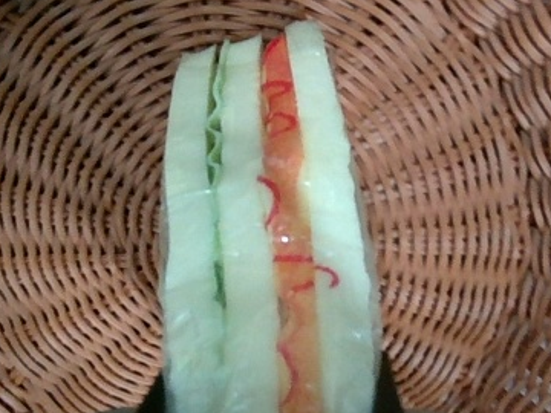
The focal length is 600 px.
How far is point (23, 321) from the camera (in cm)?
22.2
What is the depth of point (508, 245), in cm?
21.5
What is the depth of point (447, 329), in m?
0.221
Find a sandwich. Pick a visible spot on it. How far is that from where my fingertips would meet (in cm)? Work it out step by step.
Where the fingertips would meet: pixel (283, 378), depth: about 16.3 cm
Sandwich: pixel (270, 302), depth: about 13.6 cm
Forward = object depth - fingertip depth = 13.6 - 16.3 = -2.7 cm
Right of the fingertips: about -0.1 cm
Down from the fingertips: about -2.6 cm
Straight-line distance = sqrt(forward^2 + right^2 + down^2) = sqrt((-2.7)^2 + (-0.1)^2 + (-2.6)^2) = 3.7 cm
